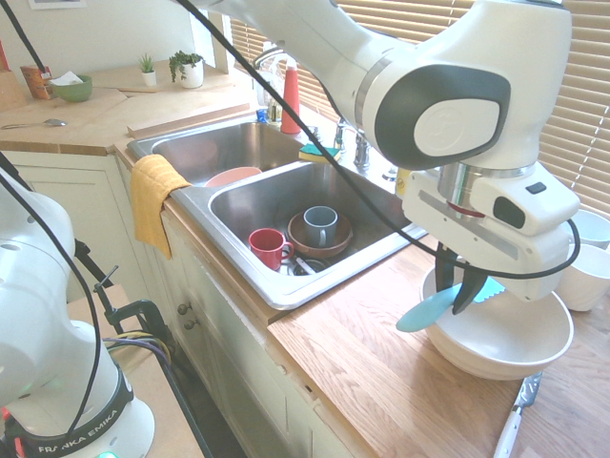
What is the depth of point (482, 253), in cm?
39.7
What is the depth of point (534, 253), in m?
0.334
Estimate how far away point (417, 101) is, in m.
0.273
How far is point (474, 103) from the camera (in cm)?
27.6
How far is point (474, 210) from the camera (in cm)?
38.1
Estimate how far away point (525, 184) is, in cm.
33.8
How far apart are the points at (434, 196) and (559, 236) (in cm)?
13.9
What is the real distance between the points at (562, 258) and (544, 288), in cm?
3.2
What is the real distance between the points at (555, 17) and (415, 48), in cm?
10.0
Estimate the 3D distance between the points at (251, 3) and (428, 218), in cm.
30.3
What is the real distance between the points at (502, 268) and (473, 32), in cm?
22.5
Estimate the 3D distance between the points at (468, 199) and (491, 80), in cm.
12.1
